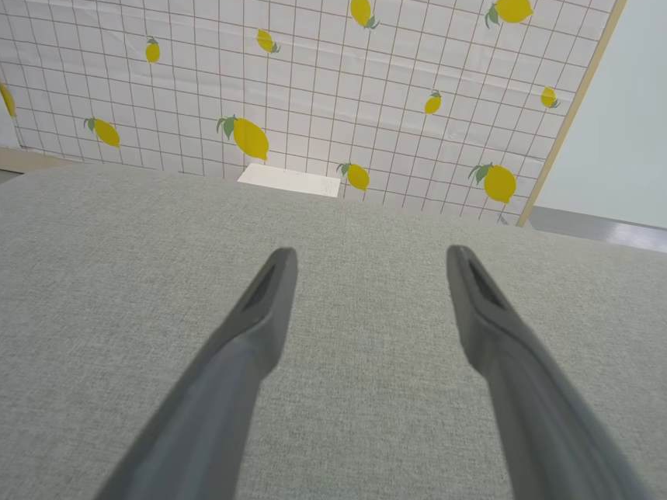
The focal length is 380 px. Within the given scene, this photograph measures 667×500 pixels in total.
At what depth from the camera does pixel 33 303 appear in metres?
0.23

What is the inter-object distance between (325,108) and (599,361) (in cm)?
69.4

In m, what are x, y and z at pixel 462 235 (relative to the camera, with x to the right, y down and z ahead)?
(0.122, -0.014, 0.358)

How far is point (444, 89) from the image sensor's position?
0.75 meters

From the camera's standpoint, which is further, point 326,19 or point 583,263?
point 326,19

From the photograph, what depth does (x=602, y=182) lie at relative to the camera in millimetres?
983

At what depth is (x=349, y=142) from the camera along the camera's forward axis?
83.3cm

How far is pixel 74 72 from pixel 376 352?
3.026 feet

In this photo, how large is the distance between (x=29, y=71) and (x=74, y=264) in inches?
32.44

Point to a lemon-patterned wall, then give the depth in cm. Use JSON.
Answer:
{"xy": [296, 67], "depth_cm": 75.5}

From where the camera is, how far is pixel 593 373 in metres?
0.23

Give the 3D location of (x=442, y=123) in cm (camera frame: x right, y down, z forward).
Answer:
(22.9, -26.9, 78.7)

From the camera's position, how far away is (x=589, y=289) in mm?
308

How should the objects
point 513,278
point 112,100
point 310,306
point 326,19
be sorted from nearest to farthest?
point 310,306
point 513,278
point 326,19
point 112,100

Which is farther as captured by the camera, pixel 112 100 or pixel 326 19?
pixel 112 100

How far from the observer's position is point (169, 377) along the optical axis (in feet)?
0.67

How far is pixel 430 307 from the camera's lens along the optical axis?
0.870 ft

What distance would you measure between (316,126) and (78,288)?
65.6cm
